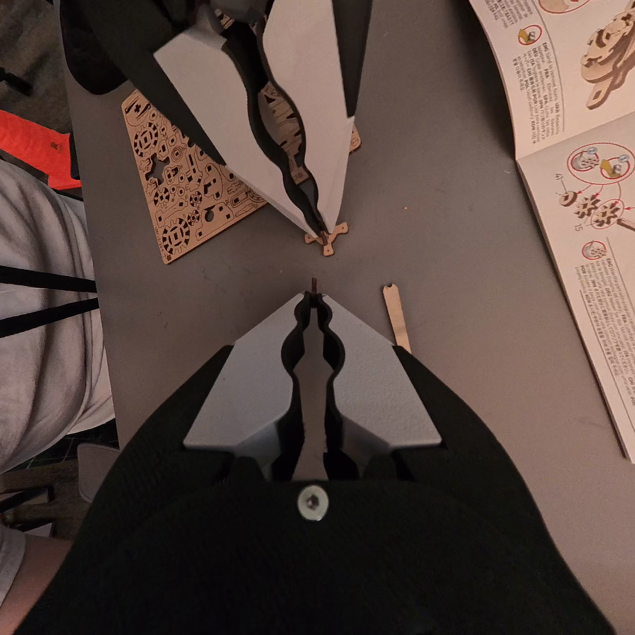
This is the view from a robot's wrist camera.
### Report the depth value at the sheet near 577,172. In inches, please. Tell me briefly.
The sheet near 577,172 sits about 5.0 inches away.

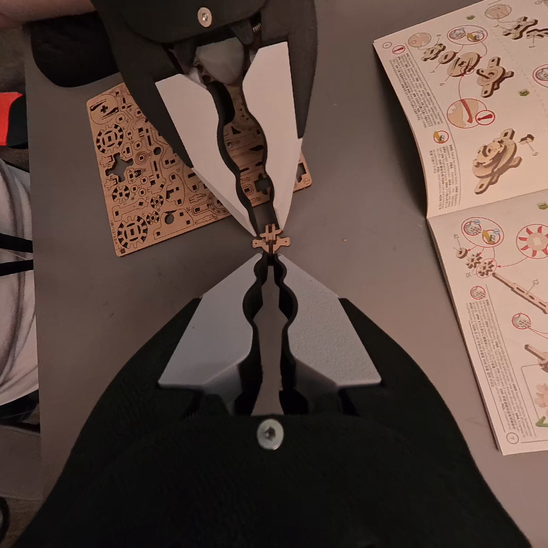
### Report the depth value at the cross assembly near 270,241. In inches, please. Tell me briefly.
The cross assembly near 270,241 sits about 6.9 inches away.

